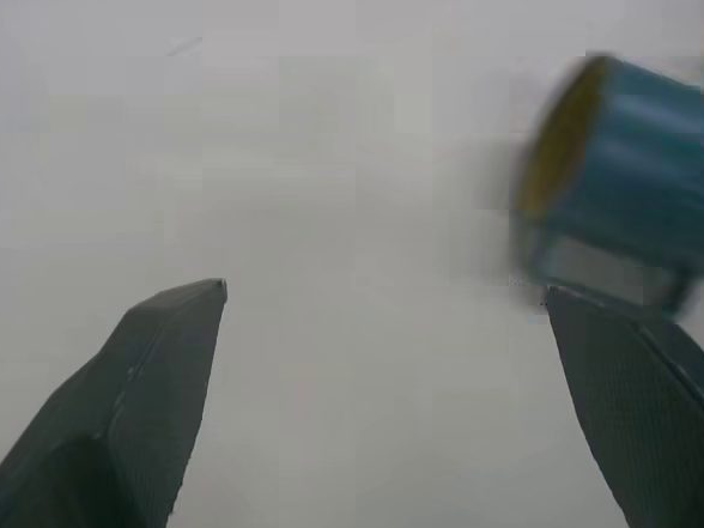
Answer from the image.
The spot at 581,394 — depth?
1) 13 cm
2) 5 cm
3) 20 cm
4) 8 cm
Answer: 4
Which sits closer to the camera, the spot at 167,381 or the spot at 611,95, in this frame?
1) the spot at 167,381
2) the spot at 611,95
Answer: 1
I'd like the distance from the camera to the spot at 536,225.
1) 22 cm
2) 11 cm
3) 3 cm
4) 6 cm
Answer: 1
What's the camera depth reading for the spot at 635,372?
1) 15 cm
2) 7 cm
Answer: 2
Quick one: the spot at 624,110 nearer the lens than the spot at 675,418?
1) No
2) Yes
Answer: 1
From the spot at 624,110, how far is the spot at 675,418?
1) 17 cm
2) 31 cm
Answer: 1
